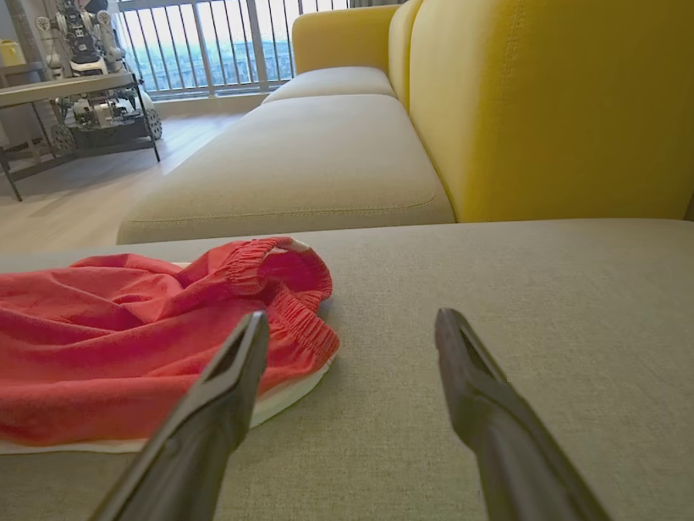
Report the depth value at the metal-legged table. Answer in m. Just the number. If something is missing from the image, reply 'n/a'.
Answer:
1.815
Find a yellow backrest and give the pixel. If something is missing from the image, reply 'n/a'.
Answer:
<564, 84>
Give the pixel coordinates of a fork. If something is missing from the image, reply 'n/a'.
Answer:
n/a
